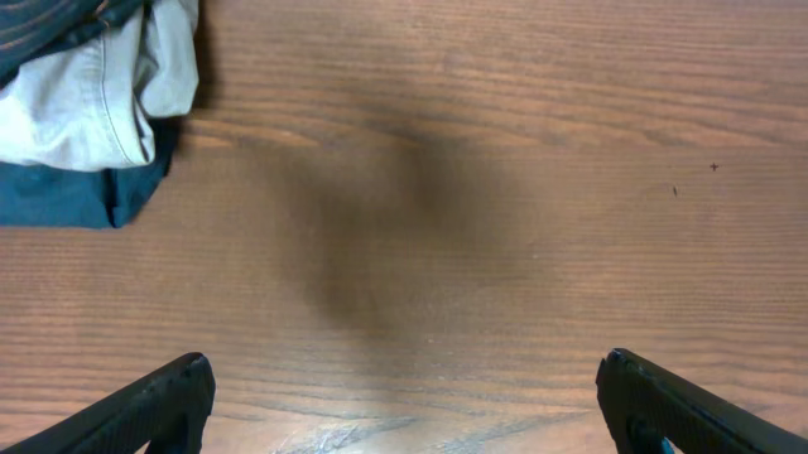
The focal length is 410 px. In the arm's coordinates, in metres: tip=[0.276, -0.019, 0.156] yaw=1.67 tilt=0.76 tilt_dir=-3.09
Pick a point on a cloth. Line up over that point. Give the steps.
Cloth: pixel (85, 93)
Going straight down, the gripper lands at: (391, 360)
Gap right in the picture ~ -0.175 m
Gap up in the picture ~ 0.140 m
Picture right, in the arm's axes = (cos(yaw), sin(yaw)) = (cos(1.67), sin(1.67)) = (-0.099, 0.995)
Picture up, in the arm's axes = (-sin(yaw), cos(yaw)) = (-0.995, -0.099)
Move = gap right * picture right + gap up * picture up = -0.175 * (-0.099, 0.995) + 0.140 * (-0.995, -0.099) = (-0.122, -0.188) m
Goal = tip + move = (0.276, -0.019) + (-0.122, -0.188) = (0.154, -0.207) m
Length of the move = sqrt((-0.122)**2 + (-0.188)**2) = 0.224 m
Lined up to begin with (within 0.02 m)? 0.224 >= 0.02, so no
